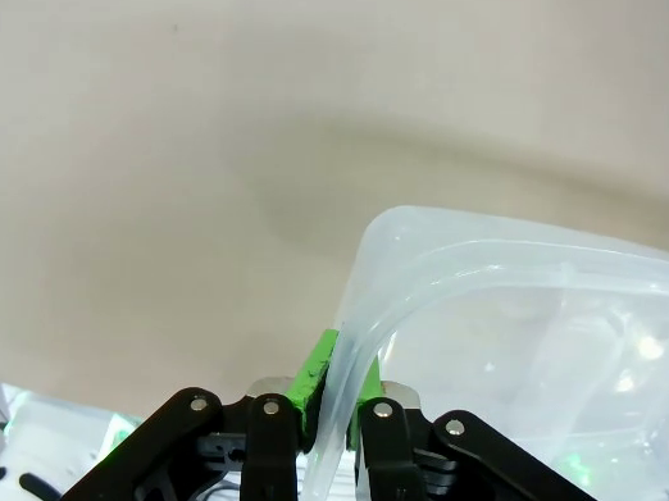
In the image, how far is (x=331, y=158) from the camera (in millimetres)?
333

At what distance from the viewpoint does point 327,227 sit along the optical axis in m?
0.35

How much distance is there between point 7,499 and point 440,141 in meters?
0.56

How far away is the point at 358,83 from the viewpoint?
32.1 cm

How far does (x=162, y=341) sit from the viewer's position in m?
0.34

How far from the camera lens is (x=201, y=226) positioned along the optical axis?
32.3 centimetres

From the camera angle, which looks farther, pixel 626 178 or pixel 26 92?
pixel 626 178

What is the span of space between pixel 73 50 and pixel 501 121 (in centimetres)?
31.7

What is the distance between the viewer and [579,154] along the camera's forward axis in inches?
13.73

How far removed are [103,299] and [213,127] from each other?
0.15 metres

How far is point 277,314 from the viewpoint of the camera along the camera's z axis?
35.6cm

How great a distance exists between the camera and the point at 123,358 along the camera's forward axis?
0.34 metres

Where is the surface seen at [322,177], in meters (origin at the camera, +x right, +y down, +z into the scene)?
(-0.009, -0.053, 0.335)

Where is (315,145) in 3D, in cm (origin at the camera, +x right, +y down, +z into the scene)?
(-1.3, -7.5, 32.8)

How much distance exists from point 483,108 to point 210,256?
0.23 m

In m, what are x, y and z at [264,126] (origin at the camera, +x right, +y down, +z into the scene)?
(-0.048, -0.087, 0.315)

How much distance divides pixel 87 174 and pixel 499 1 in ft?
1.06

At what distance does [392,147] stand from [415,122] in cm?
2.6

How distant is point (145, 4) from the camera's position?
26.9 cm
